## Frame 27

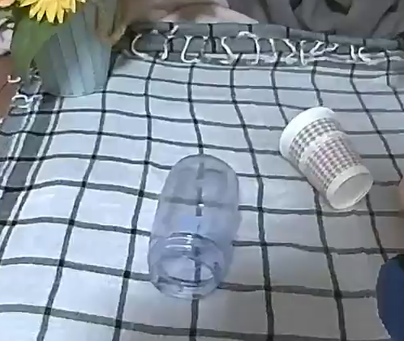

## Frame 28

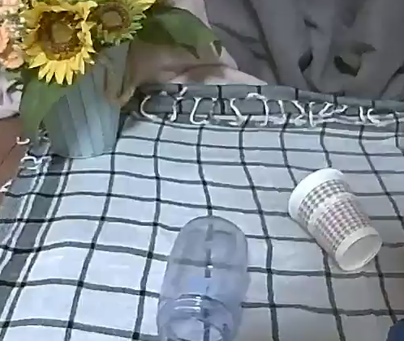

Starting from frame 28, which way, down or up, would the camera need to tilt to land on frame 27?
down
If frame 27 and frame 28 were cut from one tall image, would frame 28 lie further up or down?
up
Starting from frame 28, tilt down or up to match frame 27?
down
